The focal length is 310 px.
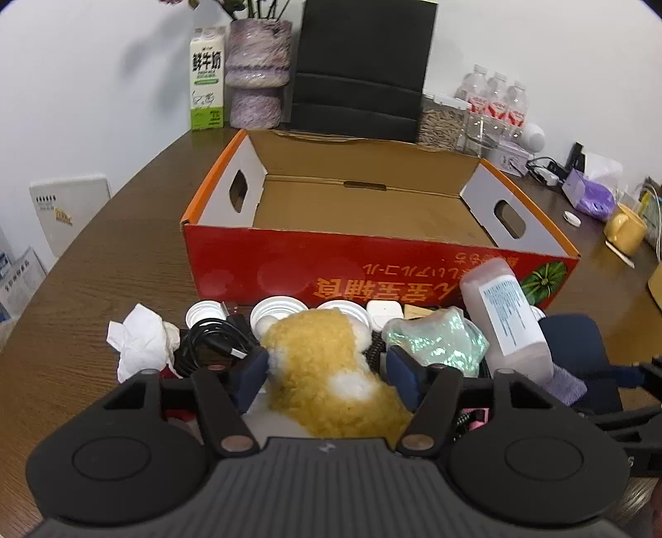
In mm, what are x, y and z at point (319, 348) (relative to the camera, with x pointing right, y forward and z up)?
(-4, 143, -34)

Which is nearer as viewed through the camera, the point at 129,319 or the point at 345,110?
the point at 129,319

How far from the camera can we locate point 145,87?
1.865ft

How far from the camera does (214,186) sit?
0.736 feet

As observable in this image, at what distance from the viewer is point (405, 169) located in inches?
15.27

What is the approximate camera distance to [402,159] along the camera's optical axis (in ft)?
1.24

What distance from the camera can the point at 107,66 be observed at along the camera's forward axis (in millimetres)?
504

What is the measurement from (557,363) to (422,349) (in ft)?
0.40

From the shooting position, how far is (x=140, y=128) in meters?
0.64

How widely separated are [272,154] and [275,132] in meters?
0.03

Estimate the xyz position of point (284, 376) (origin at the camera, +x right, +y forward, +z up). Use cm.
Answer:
(-2.1, 13.7, -4.6)

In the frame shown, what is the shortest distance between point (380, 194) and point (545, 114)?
0.66 metres

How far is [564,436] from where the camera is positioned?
0.160ft

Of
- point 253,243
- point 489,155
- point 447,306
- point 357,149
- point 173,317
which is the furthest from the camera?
point 489,155

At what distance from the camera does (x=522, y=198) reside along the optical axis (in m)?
0.30

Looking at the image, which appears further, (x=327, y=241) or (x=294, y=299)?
(x=294, y=299)

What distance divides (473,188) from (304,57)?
0.40 meters

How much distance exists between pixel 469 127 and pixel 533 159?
264 millimetres

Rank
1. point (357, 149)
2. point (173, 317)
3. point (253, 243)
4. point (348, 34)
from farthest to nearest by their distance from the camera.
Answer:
point (348, 34) → point (357, 149) → point (173, 317) → point (253, 243)

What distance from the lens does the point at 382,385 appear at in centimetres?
13.1

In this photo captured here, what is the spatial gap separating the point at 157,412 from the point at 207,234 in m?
0.13

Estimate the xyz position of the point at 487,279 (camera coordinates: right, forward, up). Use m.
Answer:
(0.110, 0.194, -0.002)
